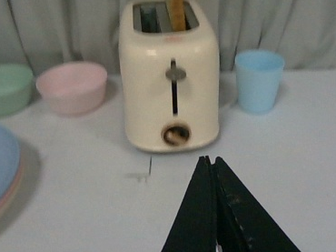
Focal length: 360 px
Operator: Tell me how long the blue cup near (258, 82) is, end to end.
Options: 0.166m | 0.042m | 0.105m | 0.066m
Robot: 0.105m
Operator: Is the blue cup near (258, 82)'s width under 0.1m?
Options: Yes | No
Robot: Yes
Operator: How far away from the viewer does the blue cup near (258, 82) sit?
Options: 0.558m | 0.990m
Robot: 0.558m
